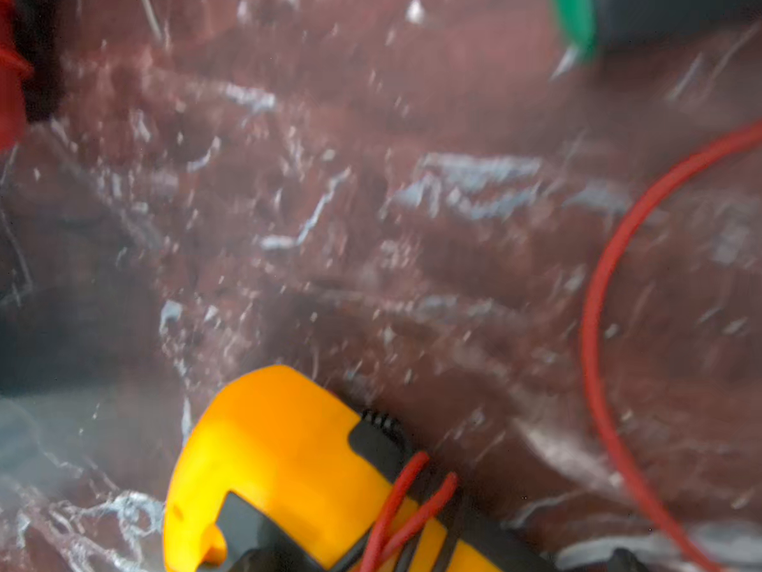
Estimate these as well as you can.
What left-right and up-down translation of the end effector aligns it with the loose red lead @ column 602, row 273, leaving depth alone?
Right: 0.04 metres and up: 0.06 metres
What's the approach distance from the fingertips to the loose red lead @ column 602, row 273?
Approximately 0.03 metres
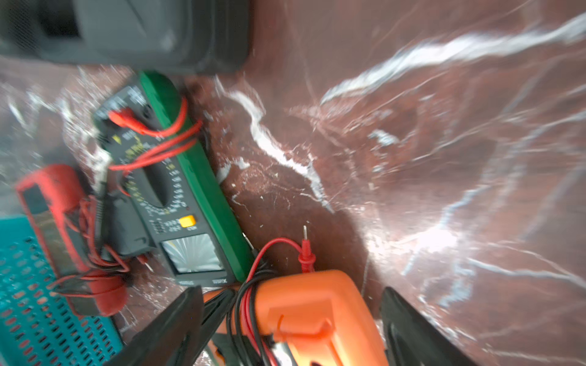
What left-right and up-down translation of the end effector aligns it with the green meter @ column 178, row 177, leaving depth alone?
Left: 0.08 metres and up: 0.02 metres
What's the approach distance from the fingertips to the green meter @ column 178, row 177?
Approximately 0.08 metres
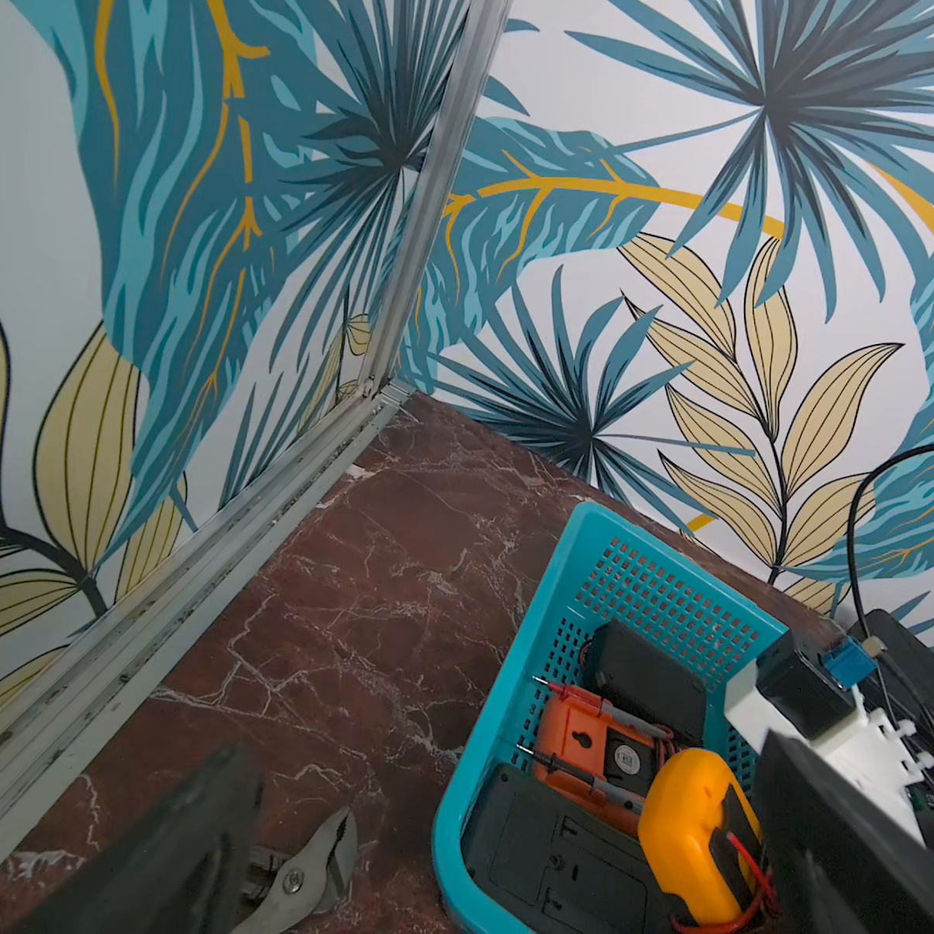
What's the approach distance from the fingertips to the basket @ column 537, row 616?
Approximately 0.23 metres
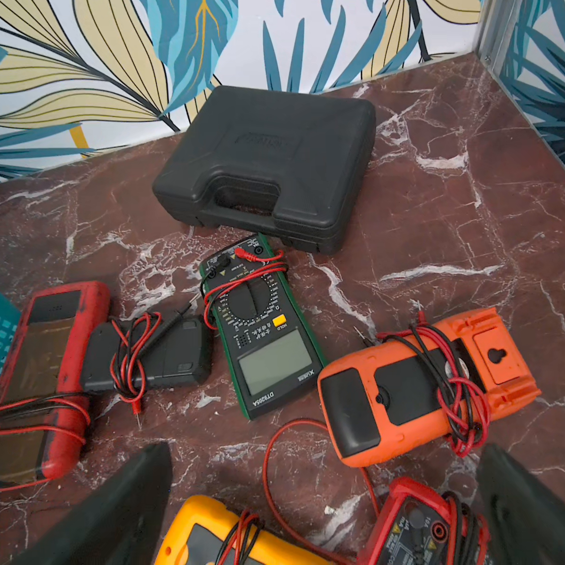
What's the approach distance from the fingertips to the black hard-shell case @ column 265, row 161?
Approximately 0.32 metres
